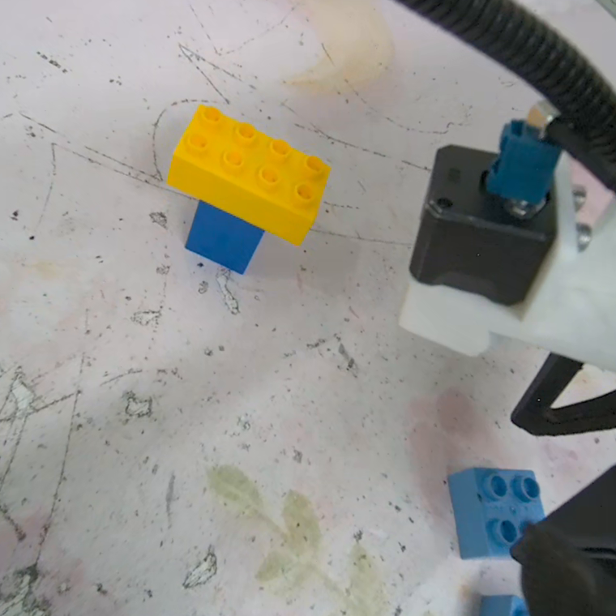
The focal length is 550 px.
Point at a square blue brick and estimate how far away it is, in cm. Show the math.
Pixel: (494, 498)
Opposite edges: (454, 518), (541, 503)
Span in the image = sqrt((541 - 454)^2 + (518 - 503)^2) = 88 px
Real span: about 3.7 cm
Distance from the camera = focal length * real span / span in the image = 550 * 3.7 / 88 = 23.1 cm
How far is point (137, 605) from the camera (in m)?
0.192
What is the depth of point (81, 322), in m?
0.236
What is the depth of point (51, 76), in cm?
29.8
